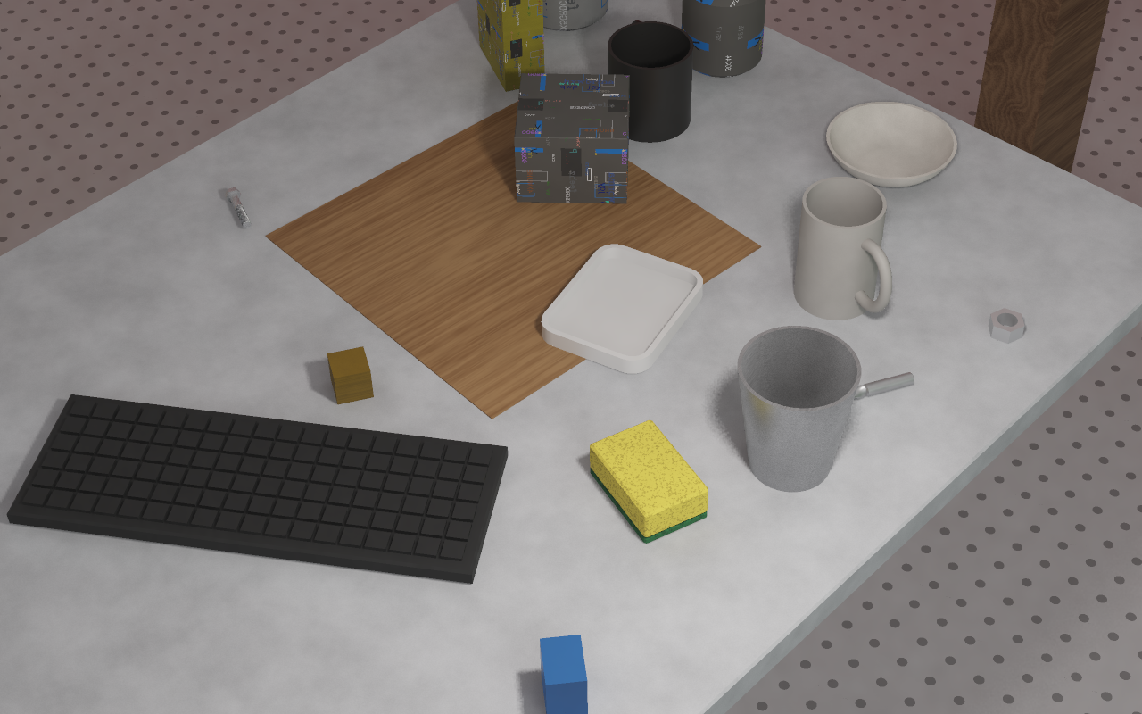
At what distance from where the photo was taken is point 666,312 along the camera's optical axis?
1518 millimetres

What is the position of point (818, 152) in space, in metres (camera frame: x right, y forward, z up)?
(0.232, 1.684, 0.192)

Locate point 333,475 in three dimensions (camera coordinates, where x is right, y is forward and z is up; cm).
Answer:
(-18.1, 137.1, -9.0)

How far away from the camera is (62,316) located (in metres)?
1.53

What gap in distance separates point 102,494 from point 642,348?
447 mm

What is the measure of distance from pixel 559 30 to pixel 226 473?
67.4cm

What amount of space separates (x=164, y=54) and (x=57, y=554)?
78.58 inches

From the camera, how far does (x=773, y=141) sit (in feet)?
5.57

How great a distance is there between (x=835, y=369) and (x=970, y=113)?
1780 mm

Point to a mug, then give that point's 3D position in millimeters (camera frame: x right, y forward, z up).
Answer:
[841, 252], at (220, 1463, 85)

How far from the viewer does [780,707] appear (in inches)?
85.09

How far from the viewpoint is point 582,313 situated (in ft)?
4.98

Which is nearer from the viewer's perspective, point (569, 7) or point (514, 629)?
point (514, 629)

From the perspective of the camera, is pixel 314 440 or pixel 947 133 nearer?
pixel 314 440

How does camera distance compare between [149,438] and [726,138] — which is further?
[726,138]

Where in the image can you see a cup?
(795, 381)

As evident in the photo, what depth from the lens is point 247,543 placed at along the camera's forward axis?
1327mm

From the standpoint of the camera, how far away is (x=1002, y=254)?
1.57m

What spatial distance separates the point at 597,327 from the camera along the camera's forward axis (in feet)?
4.94
